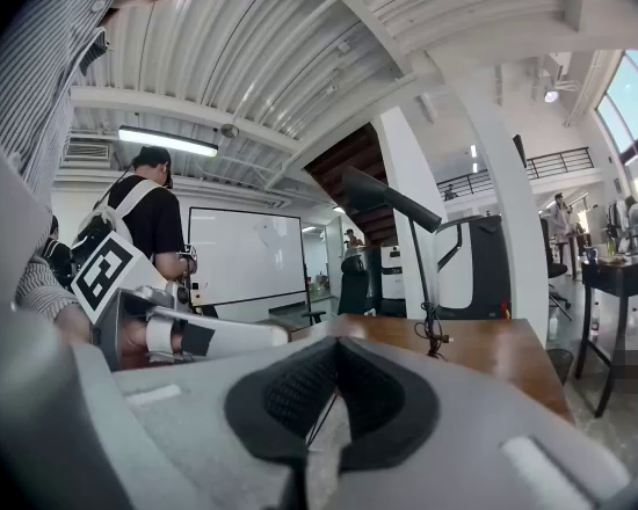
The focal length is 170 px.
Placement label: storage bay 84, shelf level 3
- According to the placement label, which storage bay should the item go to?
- Storage bay 84
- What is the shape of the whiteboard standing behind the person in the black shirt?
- The whiteboard is rectangular.
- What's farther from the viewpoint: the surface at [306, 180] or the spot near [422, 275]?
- the surface at [306, 180]
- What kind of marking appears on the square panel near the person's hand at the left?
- A black and white fiducial-style marker
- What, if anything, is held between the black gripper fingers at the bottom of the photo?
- The gripper does not appear to be holding anything.
